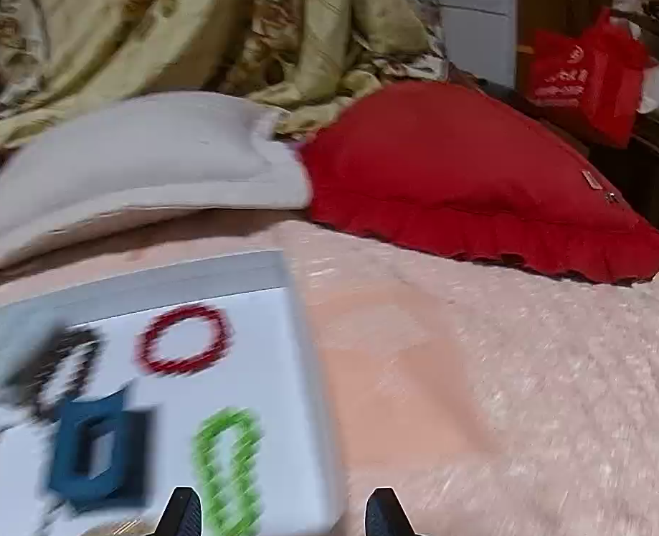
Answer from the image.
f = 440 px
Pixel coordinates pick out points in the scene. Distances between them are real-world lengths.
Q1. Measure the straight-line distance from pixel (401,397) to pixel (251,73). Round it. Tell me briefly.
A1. The estimated distance from pixel (251,73) to pixel (401,397) is 82 centimetres.

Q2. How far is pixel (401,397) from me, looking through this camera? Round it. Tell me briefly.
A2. The distance from the camera to pixel (401,397) is 24 centimetres.

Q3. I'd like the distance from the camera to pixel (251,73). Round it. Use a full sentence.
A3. From the viewpoint of this photo, pixel (251,73) is 86 centimetres away.

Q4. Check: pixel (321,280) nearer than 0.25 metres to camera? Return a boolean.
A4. false

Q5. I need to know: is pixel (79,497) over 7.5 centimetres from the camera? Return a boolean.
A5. true

